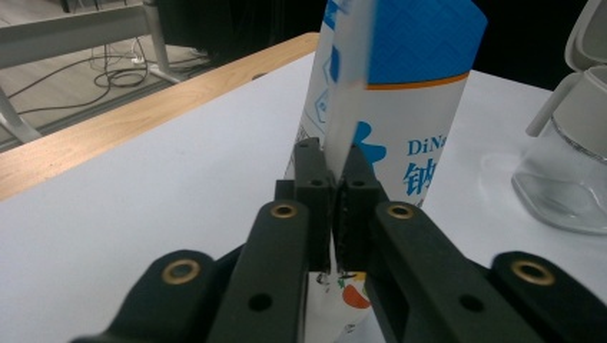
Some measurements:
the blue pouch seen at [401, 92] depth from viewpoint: 104 millimetres
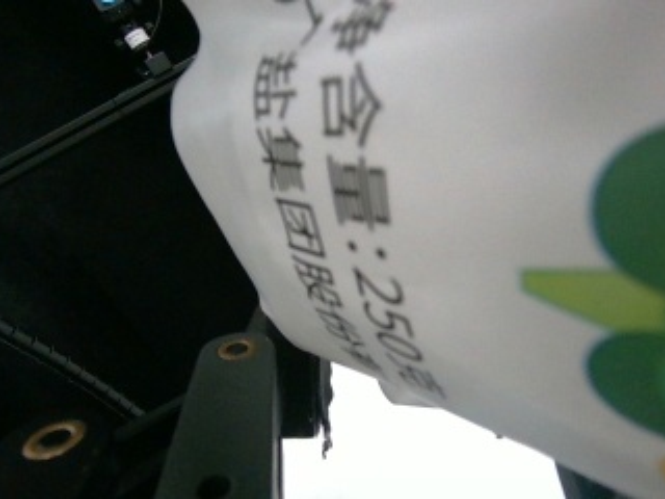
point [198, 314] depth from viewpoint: 1050 millimetres
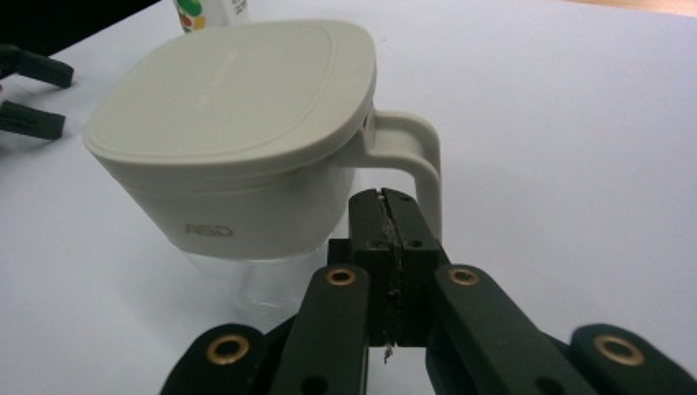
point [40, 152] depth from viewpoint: 301 millimetres
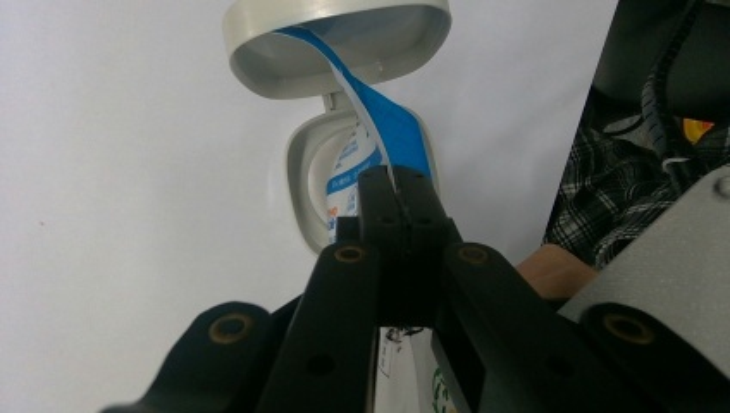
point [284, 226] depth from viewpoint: 283 millimetres
